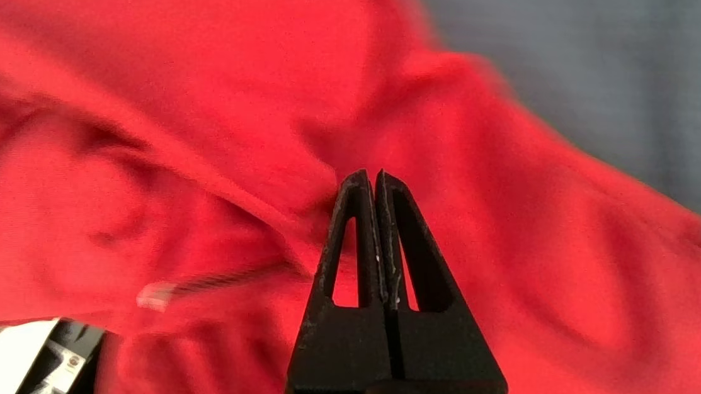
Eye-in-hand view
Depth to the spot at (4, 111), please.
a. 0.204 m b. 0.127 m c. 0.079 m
b
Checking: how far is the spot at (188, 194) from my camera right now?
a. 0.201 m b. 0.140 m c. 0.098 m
b
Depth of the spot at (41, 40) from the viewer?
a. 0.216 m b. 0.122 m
b
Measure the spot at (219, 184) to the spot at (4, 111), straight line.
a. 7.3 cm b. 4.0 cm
a
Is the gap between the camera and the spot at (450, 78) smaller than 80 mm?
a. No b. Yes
a
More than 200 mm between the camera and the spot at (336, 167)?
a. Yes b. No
b
